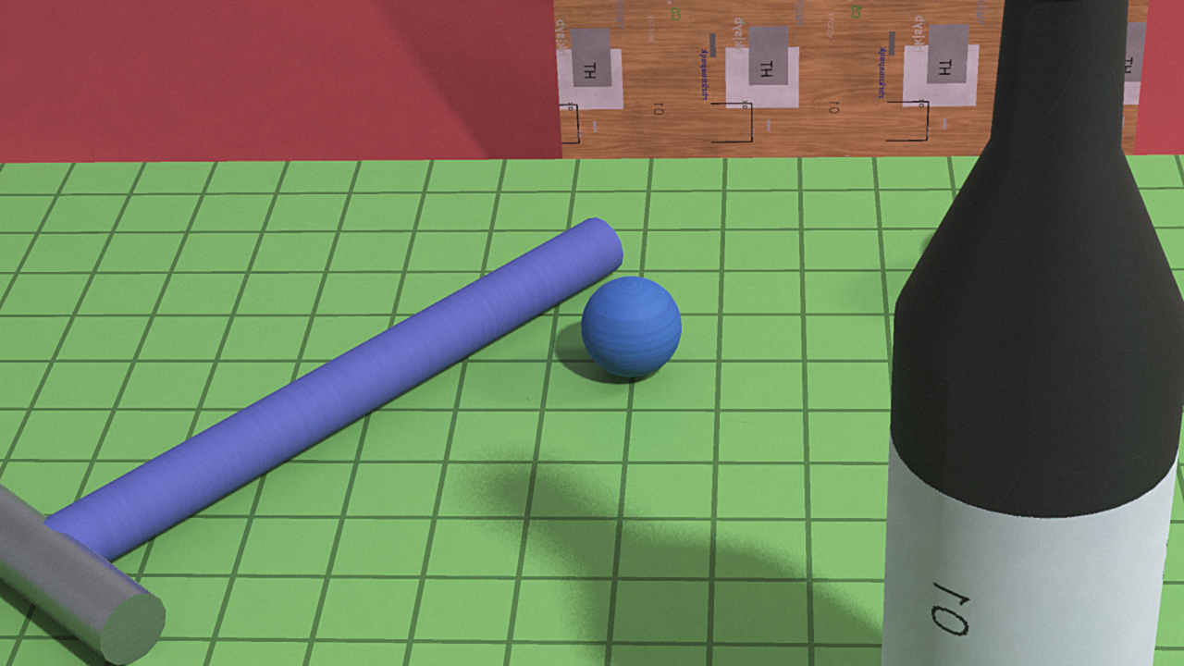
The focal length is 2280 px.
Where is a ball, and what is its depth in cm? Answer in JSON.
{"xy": [631, 326], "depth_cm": 87.8}
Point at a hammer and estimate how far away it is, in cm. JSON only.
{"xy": [263, 440], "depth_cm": 84.5}
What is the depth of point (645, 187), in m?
1.030
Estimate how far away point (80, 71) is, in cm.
275.2
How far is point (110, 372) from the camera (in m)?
0.923
